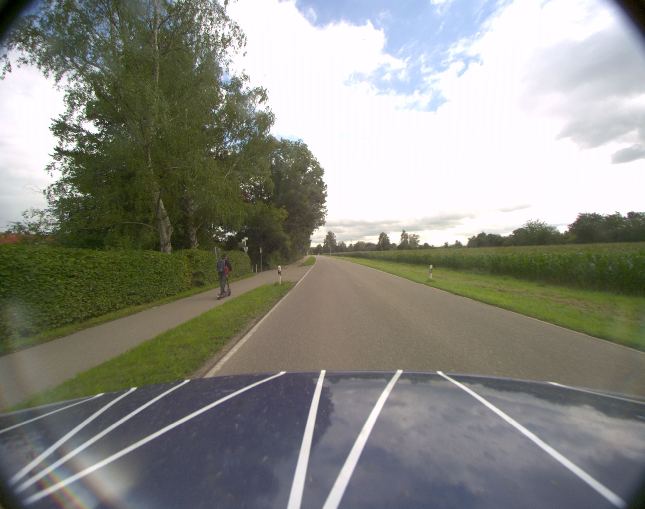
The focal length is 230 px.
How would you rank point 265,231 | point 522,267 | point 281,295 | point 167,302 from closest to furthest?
1. point 281,295
2. point 167,302
3. point 522,267
4. point 265,231

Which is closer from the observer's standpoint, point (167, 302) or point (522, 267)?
point (167, 302)

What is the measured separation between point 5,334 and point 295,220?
32.7 m

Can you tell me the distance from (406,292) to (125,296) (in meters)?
10.7

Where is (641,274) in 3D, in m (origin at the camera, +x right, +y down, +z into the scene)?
(12.14, 0.65, 8.64)

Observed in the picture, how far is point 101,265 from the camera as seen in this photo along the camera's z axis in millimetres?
7605

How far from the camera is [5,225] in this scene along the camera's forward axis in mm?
10864

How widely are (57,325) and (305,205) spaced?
1178 inches

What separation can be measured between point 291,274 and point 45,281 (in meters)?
15.2

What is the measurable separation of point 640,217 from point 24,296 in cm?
9648

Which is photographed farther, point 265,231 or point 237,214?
point 265,231

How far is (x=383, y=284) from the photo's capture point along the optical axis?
11657 mm

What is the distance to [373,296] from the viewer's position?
8.53 metres

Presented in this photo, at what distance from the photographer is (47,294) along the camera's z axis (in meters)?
5.89

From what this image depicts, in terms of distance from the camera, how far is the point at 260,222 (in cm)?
2739

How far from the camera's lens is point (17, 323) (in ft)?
17.5

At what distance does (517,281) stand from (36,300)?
1883 centimetres

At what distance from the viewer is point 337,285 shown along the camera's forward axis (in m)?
11.6

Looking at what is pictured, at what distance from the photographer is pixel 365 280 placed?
1340 cm

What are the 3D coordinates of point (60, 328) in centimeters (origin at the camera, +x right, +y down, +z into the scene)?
(-724, 198, 624)

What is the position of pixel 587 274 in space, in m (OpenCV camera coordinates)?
(12.07, 0.78, 10.35)

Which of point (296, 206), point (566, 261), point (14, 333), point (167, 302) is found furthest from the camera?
point (296, 206)

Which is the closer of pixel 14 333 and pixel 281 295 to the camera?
pixel 14 333
